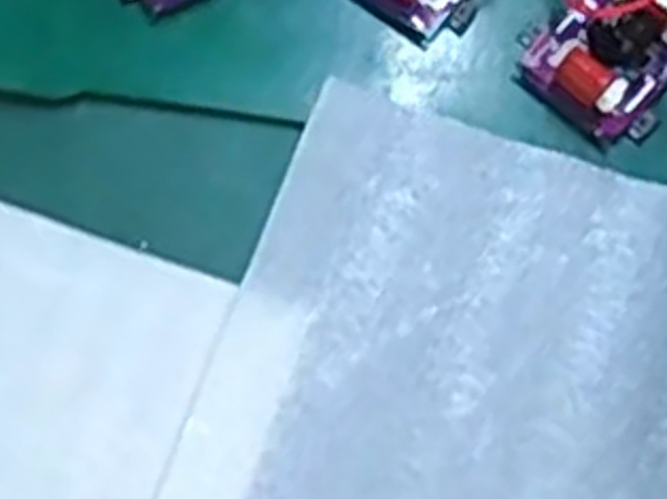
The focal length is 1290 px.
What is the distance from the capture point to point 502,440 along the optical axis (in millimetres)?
643

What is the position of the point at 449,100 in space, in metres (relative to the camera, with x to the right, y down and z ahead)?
(0.061, -0.079, 0.684)

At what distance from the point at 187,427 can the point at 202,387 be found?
2.1 cm

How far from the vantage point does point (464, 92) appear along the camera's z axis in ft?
2.257

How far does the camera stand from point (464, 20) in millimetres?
708

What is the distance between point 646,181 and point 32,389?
1.091 ft

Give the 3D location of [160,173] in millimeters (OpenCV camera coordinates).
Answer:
(-92, -41, 676)

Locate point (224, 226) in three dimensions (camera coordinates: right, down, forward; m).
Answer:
(-0.057, -0.012, 0.669)

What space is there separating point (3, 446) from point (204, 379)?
0.347 feet

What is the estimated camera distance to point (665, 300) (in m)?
0.666

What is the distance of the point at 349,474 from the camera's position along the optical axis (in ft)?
2.075

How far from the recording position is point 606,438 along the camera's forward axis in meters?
0.646

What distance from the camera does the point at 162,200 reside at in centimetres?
67.4

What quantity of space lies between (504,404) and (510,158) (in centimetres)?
12.8

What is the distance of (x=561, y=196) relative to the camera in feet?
2.211

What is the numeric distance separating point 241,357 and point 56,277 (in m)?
0.106

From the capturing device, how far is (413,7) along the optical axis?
70.1 centimetres

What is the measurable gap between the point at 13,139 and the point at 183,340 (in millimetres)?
145
